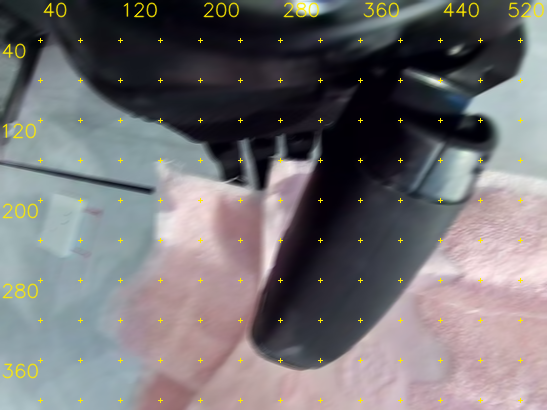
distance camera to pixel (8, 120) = 23.2 inches.
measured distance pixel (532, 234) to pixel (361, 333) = 4.1 inches.
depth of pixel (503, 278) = 4.5 inches.
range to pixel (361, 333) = 2.7 inches.
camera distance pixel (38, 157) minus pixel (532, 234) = 16.6 inches.
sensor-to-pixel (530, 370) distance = 4.1 inches.
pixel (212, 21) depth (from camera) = 1.6 inches.
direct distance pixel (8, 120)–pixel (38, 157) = 6.6 inches.
